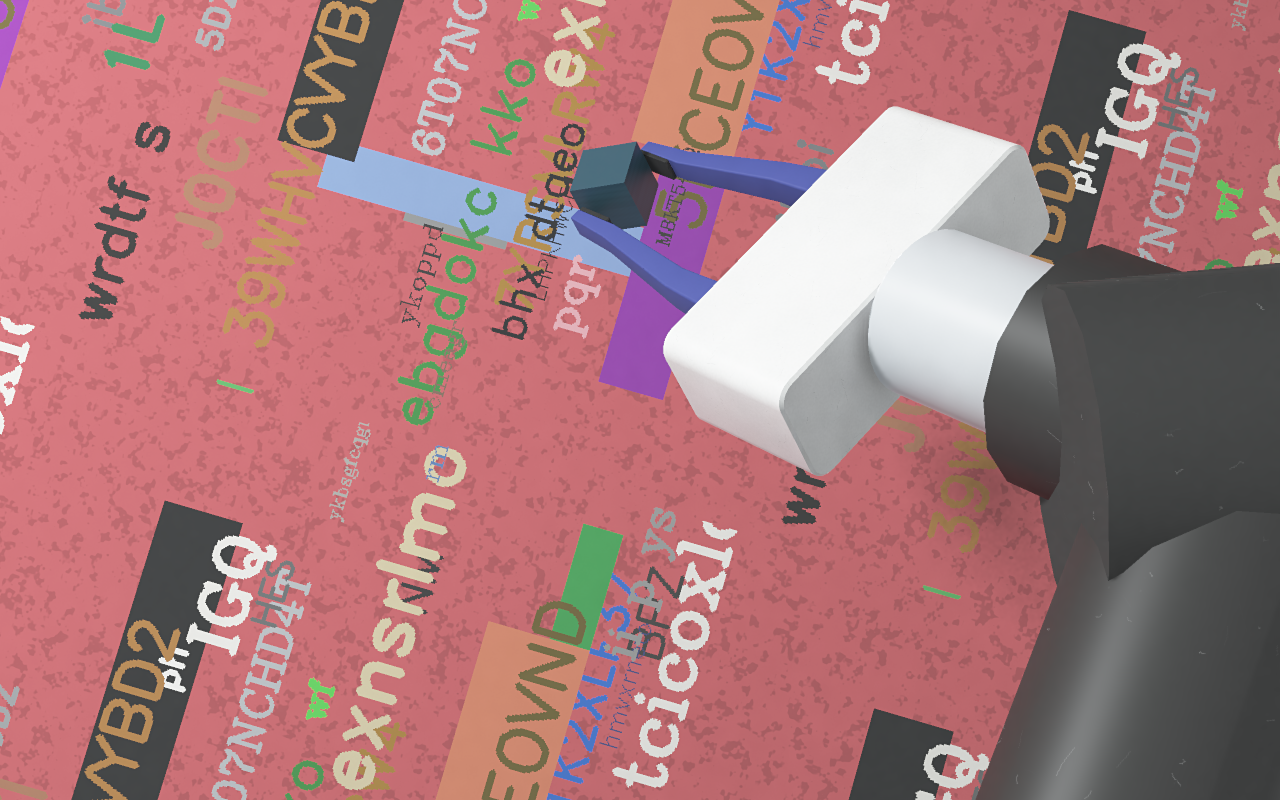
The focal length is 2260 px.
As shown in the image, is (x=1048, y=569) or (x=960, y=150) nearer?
(x=960, y=150)

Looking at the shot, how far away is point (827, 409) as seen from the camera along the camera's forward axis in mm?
721

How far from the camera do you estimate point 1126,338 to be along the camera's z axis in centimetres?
60.6

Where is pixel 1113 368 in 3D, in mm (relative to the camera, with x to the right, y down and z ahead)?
(126, -8, 601)

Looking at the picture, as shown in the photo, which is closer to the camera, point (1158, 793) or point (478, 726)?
point (1158, 793)

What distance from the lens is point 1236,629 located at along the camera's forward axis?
586 millimetres

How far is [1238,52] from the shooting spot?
1.009 m

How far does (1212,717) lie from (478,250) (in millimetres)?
498

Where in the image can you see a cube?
(616, 184)

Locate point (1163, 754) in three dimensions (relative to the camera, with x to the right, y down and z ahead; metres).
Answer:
(0.133, 0.090, 0.573)

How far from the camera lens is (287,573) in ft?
3.238

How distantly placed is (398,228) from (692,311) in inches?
11.38

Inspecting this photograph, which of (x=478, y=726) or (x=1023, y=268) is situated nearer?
(x=1023, y=268)

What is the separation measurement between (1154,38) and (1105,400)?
456 mm

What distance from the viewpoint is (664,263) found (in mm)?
793

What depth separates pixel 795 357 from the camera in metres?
0.711

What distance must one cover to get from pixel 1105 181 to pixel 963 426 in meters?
0.127

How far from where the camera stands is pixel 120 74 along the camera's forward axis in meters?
1.009
